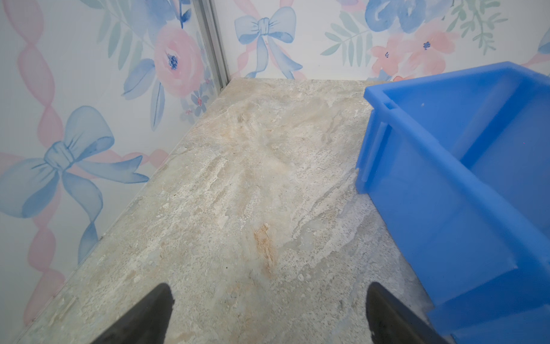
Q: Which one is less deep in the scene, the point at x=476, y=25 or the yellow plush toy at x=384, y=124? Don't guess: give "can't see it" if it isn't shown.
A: can't see it
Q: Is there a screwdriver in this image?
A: nope
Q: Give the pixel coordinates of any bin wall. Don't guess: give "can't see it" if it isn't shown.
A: x=437, y=196
